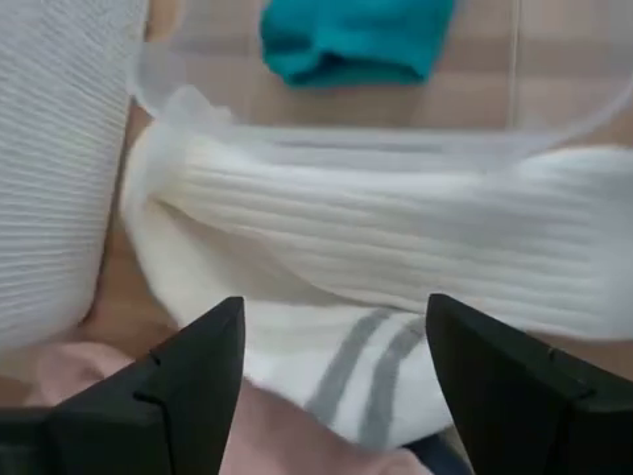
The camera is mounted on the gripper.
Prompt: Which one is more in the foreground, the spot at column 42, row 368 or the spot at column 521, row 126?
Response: The spot at column 521, row 126, I think.

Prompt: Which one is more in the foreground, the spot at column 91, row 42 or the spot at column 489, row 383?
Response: The spot at column 489, row 383, I think.

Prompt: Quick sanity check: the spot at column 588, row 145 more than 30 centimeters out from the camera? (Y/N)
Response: N.

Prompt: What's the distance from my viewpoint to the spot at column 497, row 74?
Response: It's roughly 18.3 centimeters from the lens.

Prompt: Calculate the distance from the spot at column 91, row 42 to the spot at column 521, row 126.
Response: Just about 18.1 centimeters.

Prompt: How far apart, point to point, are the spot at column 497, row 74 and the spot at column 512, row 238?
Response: Approximately 7.2 centimeters.

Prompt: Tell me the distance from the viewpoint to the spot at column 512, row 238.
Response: Its depth is about 16.6 centimeters.

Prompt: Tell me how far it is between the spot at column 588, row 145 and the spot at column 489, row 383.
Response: They're about 14.0 centimeters apart.

